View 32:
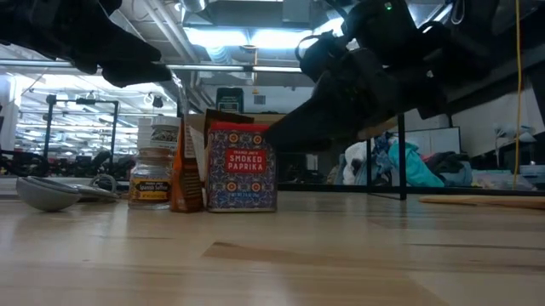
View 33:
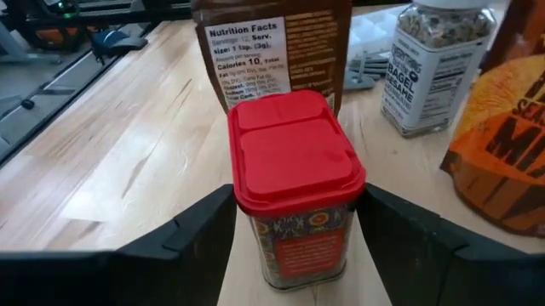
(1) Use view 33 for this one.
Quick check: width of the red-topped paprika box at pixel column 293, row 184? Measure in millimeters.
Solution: A gripper closing on the red-topped paprika box at pixel column 293, row 184 needs an opening of about 44 millimeters.
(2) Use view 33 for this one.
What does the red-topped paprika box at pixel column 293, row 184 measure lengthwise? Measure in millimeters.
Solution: Measured along its longest side, the red-topped paprika box at pixel column 293, row 184 is about 98 millimeters.
